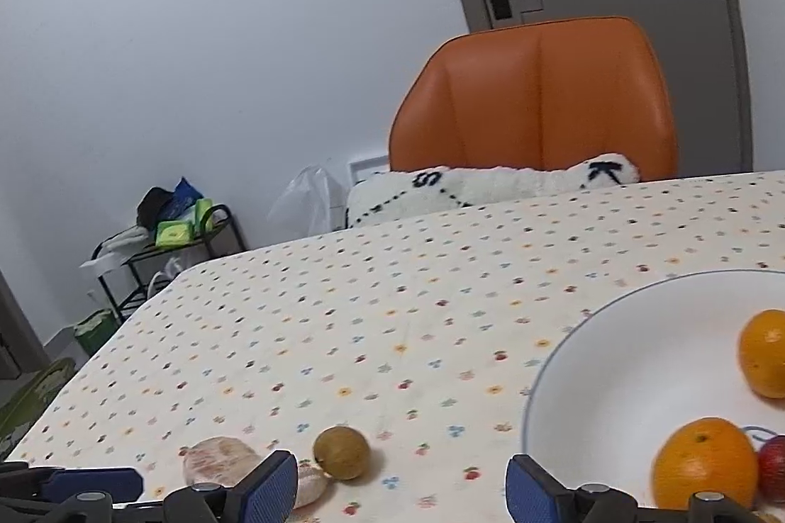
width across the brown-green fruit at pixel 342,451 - 2.6 centimeters
